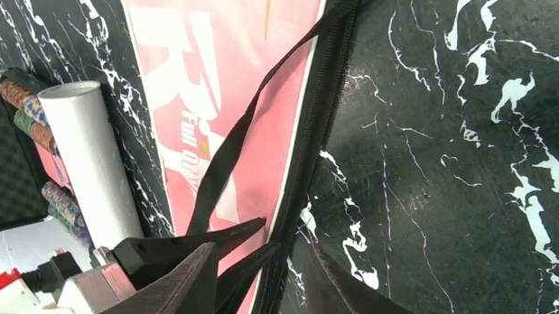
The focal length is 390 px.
Choose true or false: in the wrist camera view, the gripper is to the right of the white tube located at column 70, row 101.
a: true b: false
Answer: a
Viewed in portrait after a clockwise quarter-turn, does the white tube lie toward the bottom or top?
a: bottom b: top
Answer: b
